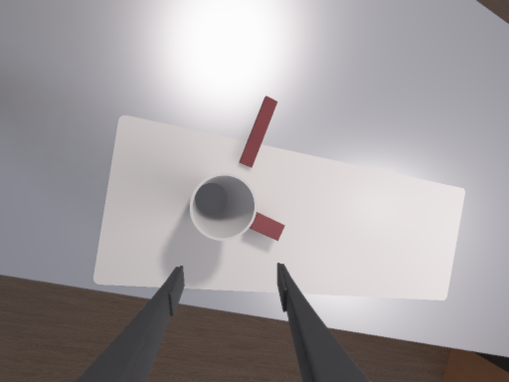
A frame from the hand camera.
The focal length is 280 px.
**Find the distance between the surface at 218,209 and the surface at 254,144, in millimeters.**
116

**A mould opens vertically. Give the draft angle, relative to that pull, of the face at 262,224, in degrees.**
90

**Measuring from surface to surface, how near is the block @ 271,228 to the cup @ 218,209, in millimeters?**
35

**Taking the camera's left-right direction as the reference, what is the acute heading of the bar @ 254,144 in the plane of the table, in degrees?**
68

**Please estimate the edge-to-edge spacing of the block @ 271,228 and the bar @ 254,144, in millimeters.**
67

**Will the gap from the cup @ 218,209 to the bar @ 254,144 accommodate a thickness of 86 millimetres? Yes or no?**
no

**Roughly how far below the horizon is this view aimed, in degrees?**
73

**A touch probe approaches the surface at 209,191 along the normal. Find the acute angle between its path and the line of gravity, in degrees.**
0

